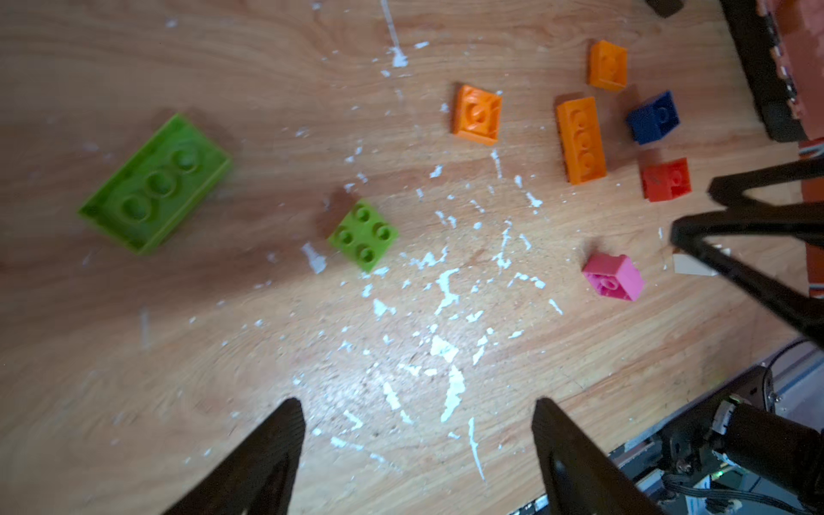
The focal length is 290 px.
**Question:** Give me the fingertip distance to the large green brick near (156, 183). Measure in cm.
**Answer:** 16.8

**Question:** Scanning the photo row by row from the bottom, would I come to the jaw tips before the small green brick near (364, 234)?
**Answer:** yes

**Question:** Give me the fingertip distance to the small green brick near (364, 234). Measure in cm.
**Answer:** 10.5

